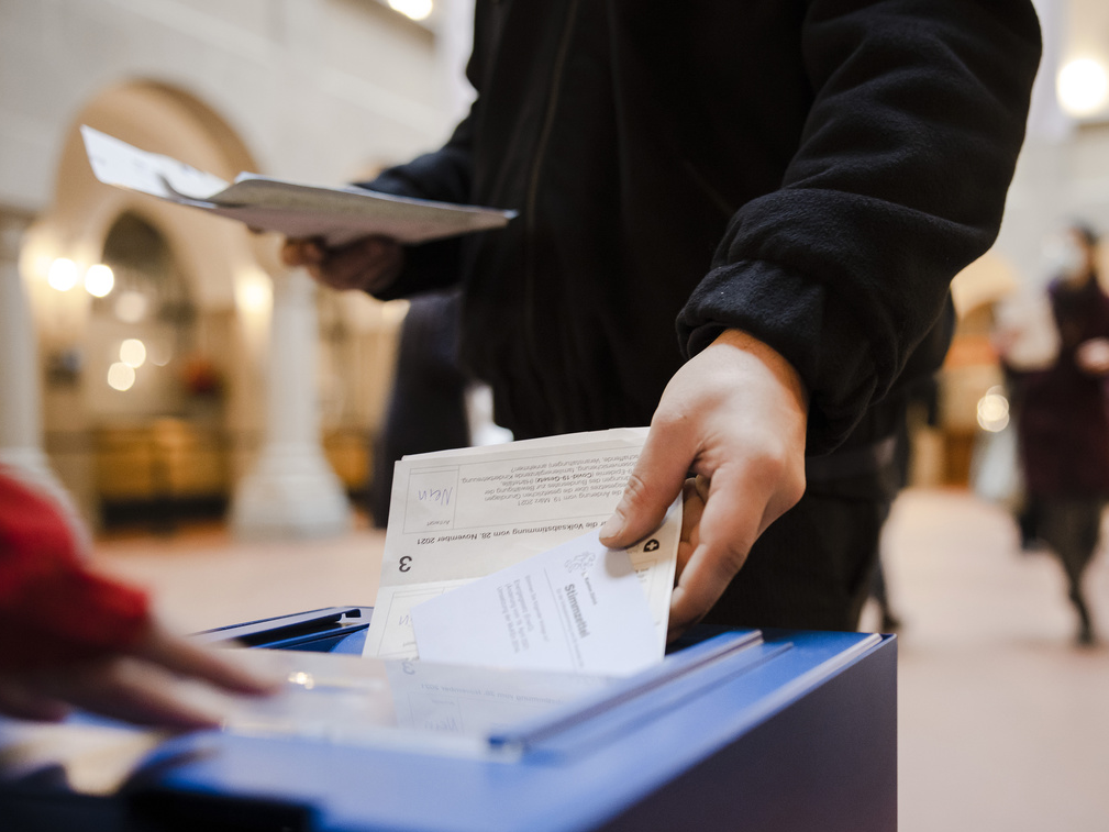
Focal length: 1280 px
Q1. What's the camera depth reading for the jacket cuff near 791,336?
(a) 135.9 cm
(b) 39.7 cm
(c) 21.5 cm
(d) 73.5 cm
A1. d

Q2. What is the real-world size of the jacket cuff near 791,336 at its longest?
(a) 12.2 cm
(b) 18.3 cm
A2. a

